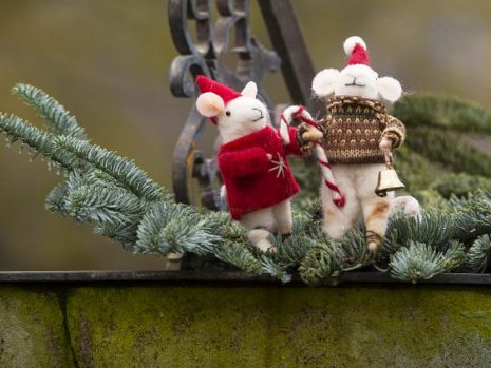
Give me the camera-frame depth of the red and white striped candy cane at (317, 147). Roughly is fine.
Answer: 114 centimetres
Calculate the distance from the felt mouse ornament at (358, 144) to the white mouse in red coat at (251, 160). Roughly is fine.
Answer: 7 centimetres
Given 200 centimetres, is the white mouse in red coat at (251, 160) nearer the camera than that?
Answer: yes
